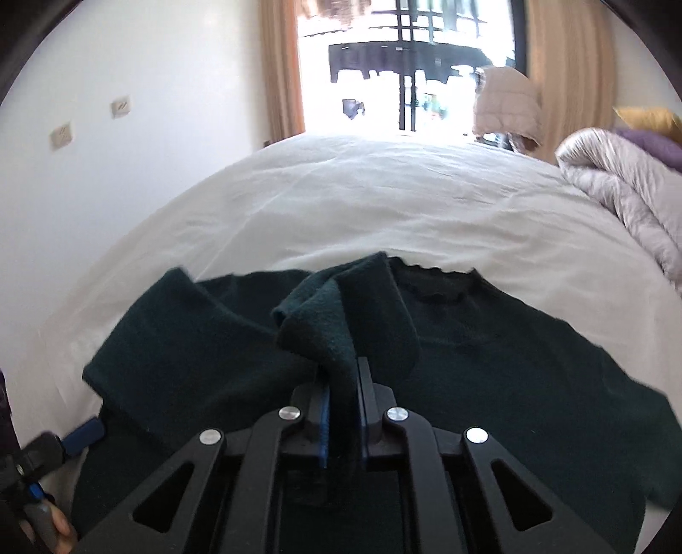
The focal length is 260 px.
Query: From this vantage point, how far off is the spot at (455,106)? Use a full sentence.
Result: In this image, the depth of the spot at (455,106) is roughly 241.0 centimeters.
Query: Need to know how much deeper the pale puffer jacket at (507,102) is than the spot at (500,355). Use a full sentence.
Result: The camera's distance to the pale puffer jacket at (507,102) is greater than its distance to the spot at (500,355) by 94.4 centimeters.
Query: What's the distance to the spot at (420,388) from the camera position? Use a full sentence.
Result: Relative to the camera, the spot at (420,388) sits at a depth of 17.0 centimeters.
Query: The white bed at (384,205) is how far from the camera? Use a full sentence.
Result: The white bed at (384,205) has a depth from the camera of 39.7 centimeters.
